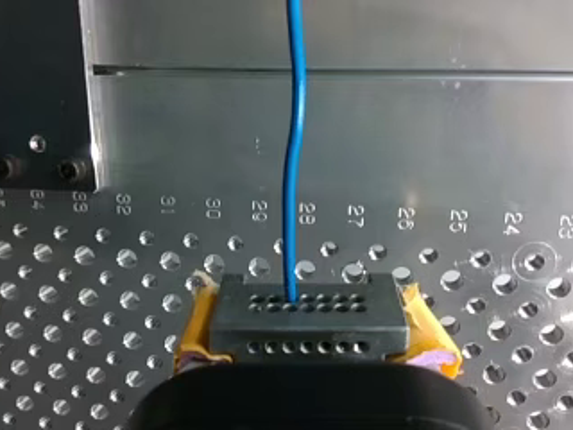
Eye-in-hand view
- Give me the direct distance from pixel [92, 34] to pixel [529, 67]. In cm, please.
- 16.7 centimetres
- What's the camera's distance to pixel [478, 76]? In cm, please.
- 19.7 centimetres
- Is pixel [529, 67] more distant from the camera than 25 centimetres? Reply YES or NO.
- NO
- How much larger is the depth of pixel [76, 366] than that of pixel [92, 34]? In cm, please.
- 4.1 centimetres
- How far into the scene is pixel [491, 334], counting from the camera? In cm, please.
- 21.9 centimetres
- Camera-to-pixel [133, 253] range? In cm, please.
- 24.2 centimetres
